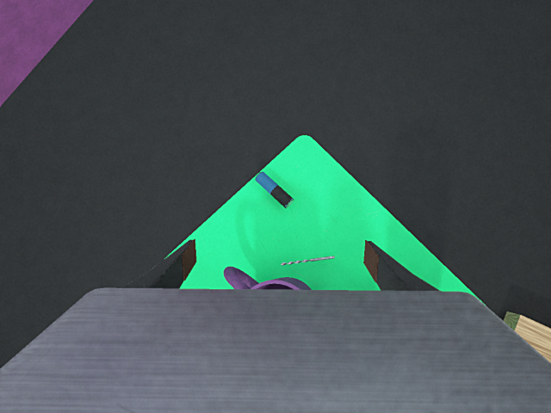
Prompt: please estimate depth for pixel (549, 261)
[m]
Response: Around 0.306 m.

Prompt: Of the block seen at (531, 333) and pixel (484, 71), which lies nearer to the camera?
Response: The block seen at (531, 333) is closest.

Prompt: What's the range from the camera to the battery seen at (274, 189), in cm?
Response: Somewhere near 35.1 cm.

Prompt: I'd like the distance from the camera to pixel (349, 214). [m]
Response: Its depth is about 0.346 m.

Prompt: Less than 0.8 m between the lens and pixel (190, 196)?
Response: yes

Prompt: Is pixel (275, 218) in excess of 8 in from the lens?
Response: yes

